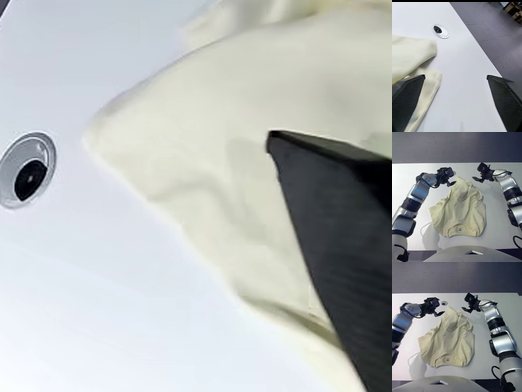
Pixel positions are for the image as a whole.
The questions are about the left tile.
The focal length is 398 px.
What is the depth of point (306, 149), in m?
0.083
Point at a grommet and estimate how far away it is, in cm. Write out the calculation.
Pixel: (24, 172)
Edge pixels: (7, 206), (43, 133)
Span in pixels = √((43 - 7)² + (206 - 133)²) = 81 px
Actual span ≈ 6.5 cm
Distance = focal length · actual span / span in pixels = 398 · 6.5 / 81 = 31.9 cm
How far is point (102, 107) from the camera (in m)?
0.303
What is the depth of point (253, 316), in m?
0.180
